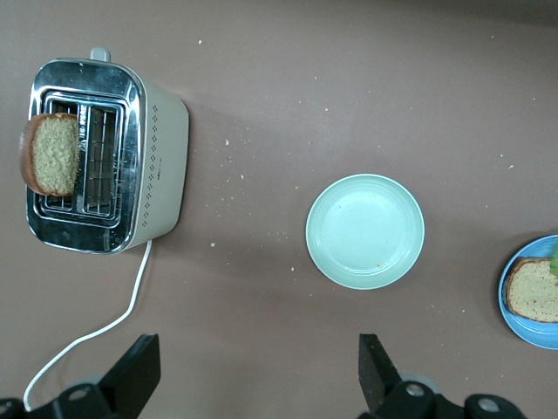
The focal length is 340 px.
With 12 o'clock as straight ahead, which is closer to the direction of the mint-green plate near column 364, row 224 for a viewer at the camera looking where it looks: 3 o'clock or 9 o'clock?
3 o'clock
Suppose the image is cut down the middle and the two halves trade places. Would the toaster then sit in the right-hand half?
yes
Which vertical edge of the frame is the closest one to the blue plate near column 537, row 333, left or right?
right
